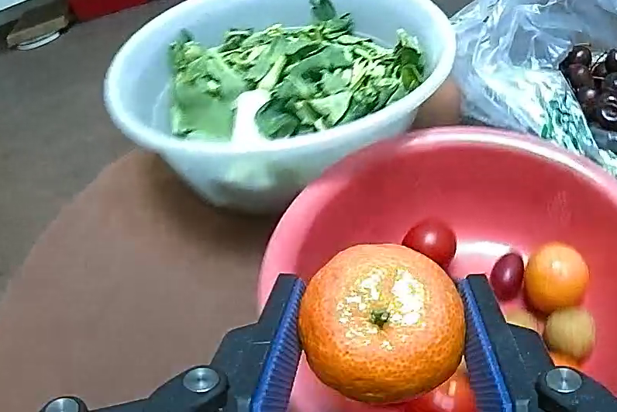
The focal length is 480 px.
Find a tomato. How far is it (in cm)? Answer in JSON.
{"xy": [432, 238], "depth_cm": 25.1}
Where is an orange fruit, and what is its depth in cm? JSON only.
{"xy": [380, 322], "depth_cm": 9.9}
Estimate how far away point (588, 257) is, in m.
0.244
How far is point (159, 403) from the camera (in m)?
0.067
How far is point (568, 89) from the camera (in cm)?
27.5
